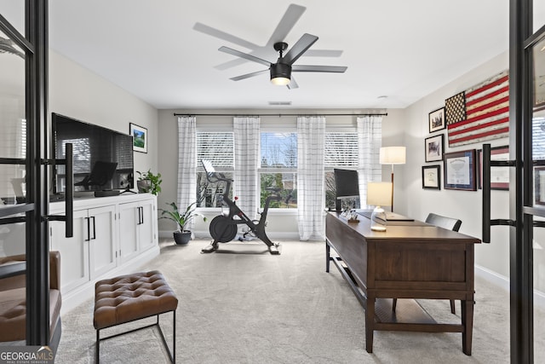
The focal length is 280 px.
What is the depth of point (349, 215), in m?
2.565
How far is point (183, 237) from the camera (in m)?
4.770
